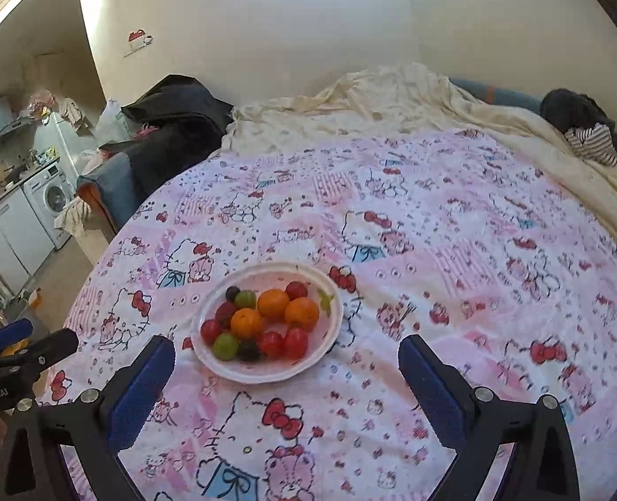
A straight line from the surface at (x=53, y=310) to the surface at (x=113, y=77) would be sixty-three inches long.
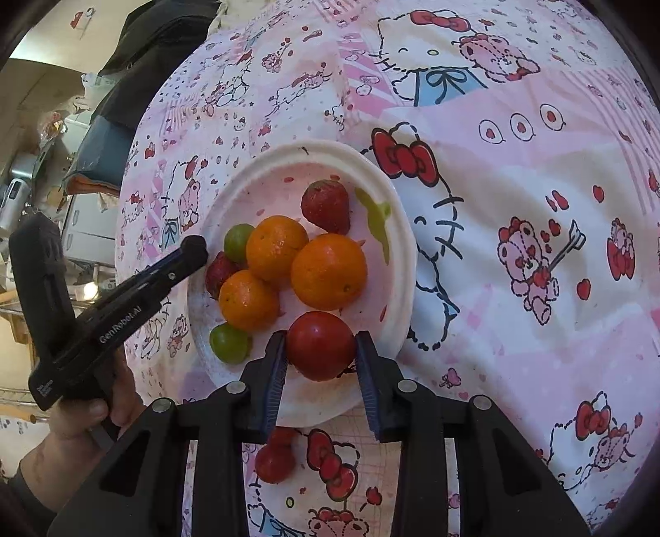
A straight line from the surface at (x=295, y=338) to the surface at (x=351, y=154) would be four inches long.
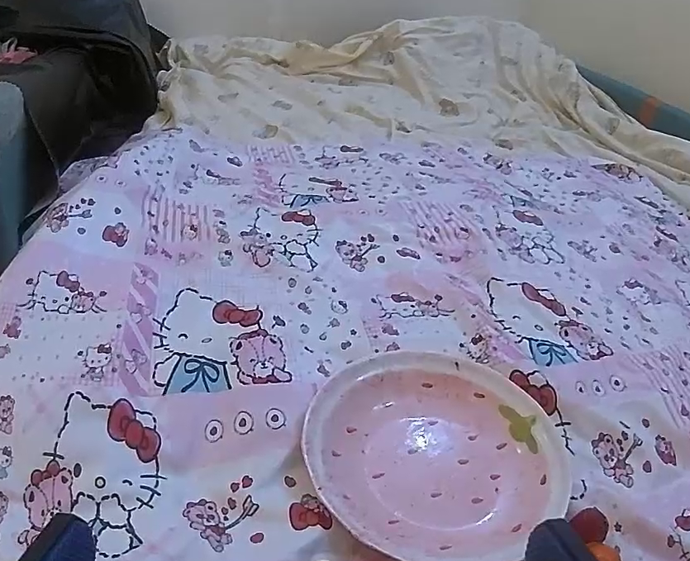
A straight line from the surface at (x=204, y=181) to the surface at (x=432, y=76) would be thirty-six inches long.
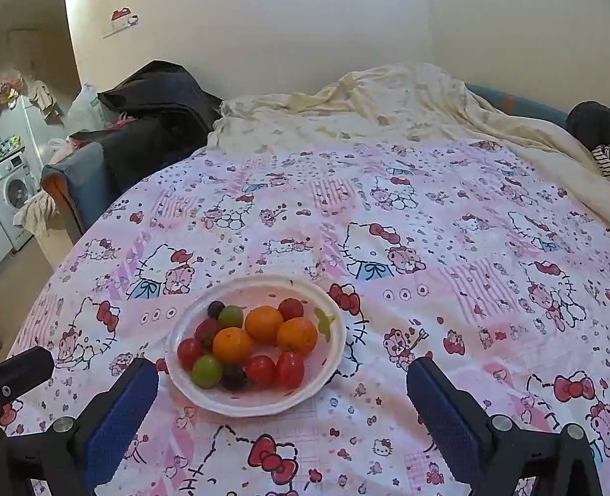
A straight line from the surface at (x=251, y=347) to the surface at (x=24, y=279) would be eighty-four inches long.
